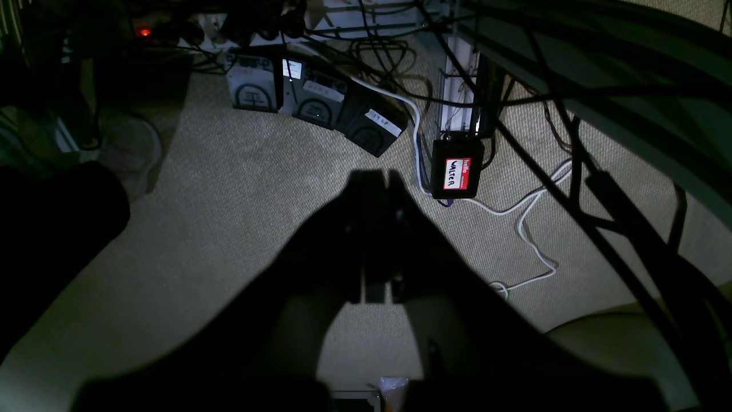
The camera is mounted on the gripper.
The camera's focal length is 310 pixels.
the black box labelled WALTER width (real) ... 10 cm
the black box labelled WALTER camera distance ... 67 cm
